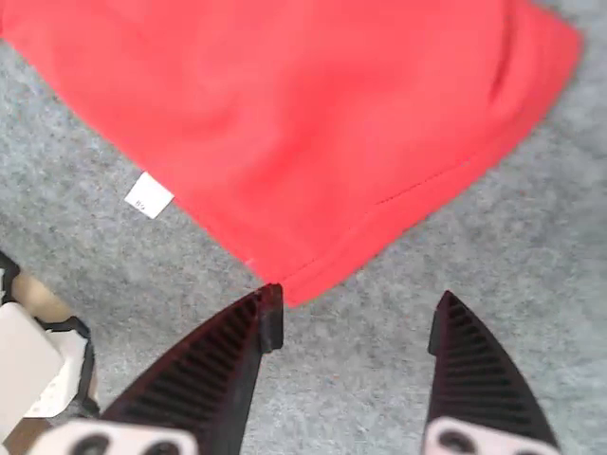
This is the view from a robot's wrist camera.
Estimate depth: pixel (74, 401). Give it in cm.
It's roughly 25.6 centimeters from the lens.
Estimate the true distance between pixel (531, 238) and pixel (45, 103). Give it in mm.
I get 211 millimeters.
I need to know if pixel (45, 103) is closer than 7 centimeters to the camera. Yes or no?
No
